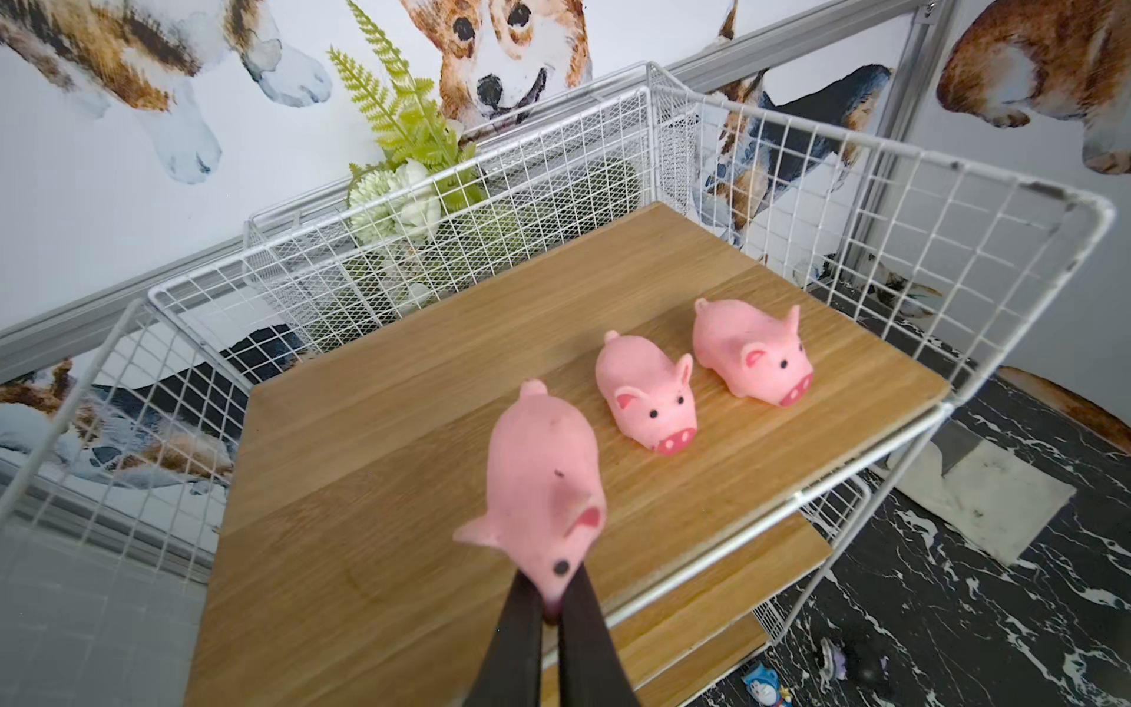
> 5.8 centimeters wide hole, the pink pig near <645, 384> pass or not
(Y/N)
Y
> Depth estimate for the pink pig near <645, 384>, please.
roughly 14.4 centimeters
